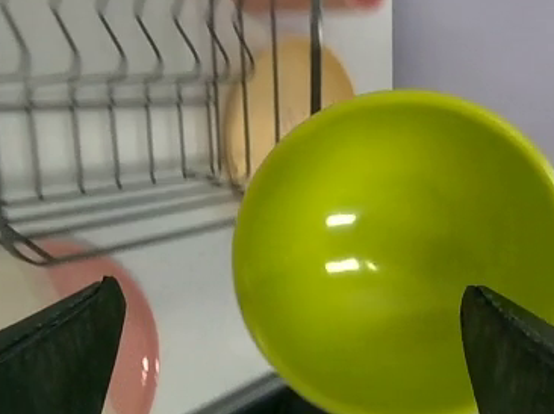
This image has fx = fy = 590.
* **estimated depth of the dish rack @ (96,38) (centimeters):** 42.8
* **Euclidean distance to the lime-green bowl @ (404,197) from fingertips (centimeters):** 9.0
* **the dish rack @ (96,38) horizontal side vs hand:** left
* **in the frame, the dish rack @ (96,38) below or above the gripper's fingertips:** above
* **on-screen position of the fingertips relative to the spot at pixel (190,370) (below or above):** above
